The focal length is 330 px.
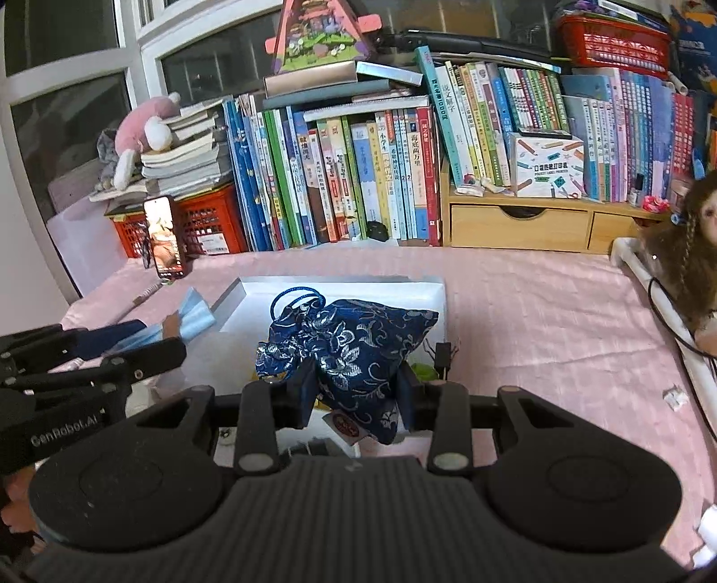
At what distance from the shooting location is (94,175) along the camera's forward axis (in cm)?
59.3

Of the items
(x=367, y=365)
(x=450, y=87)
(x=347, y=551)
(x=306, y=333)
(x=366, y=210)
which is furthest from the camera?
(x=366, y=210)

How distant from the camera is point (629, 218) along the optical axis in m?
0.40

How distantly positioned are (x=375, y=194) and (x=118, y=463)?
1.861 feet

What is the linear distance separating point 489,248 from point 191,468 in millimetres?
531

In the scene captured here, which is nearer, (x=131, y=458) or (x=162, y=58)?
(x=131, y=458)

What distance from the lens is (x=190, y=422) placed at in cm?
6.5

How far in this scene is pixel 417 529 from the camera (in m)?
0.04

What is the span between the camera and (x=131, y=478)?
0.04m

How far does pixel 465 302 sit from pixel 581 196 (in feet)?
0.91

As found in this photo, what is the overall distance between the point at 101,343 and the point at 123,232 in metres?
0.66

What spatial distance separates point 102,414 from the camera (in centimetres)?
10.1

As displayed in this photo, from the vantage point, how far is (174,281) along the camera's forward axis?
578mm

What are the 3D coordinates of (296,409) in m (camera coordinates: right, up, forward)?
(-0.017, -0.036, 0.091)

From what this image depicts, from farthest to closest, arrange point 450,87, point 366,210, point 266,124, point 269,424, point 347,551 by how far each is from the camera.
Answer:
point 366,210 → point 266,124 → point 450,87 → point 269,424 → point 347,551

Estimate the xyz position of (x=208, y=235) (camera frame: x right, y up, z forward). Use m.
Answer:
(-0.287, 0.097, 0.611)

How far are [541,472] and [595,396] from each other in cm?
30.1

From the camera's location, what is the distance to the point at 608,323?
326 millimetres

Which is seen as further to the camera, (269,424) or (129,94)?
(129,94)

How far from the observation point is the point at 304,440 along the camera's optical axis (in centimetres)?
19.9

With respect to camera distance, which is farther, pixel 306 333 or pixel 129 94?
pixel 129 94

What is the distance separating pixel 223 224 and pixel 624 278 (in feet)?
2.27

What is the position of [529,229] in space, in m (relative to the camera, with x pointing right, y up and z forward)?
(0.274, 0.087, 0.470)
